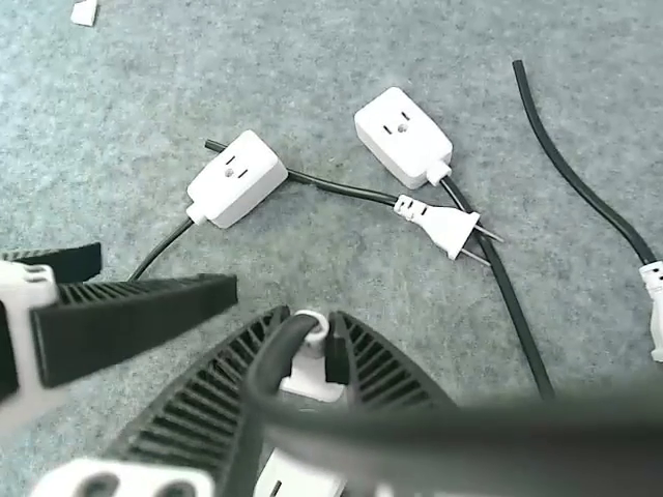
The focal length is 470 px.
- the surface at (383,171)-the surface at (373,23) closer to camera: The surface at (383,171)
- depth separation the surface at (228,392) to the surface at (324,68): 20.0 centimeters
- straight-line distance the surface at (228,392) to the surface at (324,68): 24.5 centimeters
- depth gap the surface at (618,72) vs the surface at (496,329): 3.9 centimeters
- sensor-to-surface at (453,182) distance: 24.1 centimeters
- the surface at (618,72) ↔ the surface at (373,23) distance: 14.5 centimeters
